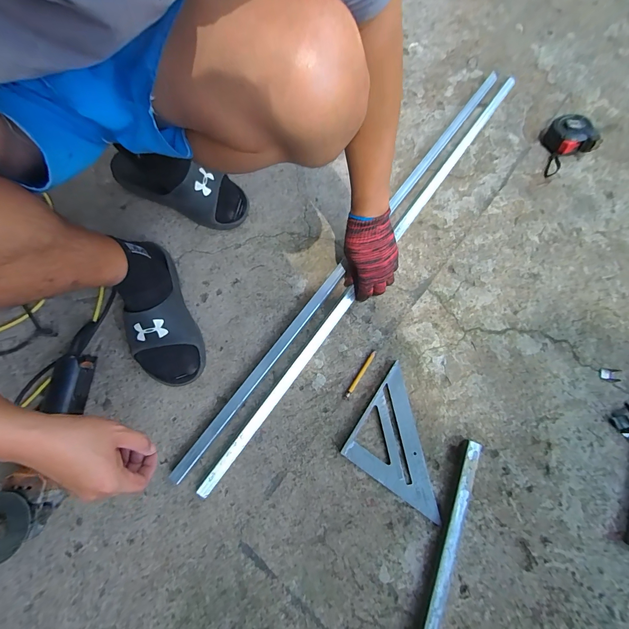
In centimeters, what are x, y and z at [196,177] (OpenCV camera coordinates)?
(-22.6, -26.1, 59.5)

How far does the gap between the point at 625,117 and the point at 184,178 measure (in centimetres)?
93.7

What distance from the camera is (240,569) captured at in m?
0.462

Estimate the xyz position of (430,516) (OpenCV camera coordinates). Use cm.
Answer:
(17.5, 30.4, 46.9)

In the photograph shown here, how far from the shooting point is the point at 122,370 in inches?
22.17

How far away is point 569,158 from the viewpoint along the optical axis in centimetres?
64.0

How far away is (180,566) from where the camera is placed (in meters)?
0.466

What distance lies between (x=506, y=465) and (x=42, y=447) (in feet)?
2.004

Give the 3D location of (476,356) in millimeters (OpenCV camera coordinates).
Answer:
(283, 73, 546)

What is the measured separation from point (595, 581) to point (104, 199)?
3.555ft

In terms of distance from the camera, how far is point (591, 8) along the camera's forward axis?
77.2cm

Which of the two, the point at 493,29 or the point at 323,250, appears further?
the point at 493,29

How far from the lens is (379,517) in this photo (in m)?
0.475

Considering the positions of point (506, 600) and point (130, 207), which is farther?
point (130, 207)

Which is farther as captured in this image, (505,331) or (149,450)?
(505,331)

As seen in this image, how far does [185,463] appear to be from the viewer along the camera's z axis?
49.6cm

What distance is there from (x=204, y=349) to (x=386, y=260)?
13.80 inches

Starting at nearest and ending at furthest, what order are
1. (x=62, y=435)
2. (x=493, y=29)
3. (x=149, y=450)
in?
(x=62, y=435) → (x=149, y=450) → (x=493, y=29)

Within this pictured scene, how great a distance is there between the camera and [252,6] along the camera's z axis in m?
0.236

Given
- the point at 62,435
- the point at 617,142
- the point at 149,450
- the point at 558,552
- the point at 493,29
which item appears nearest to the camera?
the point at 62,435

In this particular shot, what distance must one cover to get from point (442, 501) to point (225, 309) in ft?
1.587

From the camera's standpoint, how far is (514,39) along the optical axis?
75.7 cm

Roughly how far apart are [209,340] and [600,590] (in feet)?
2.276
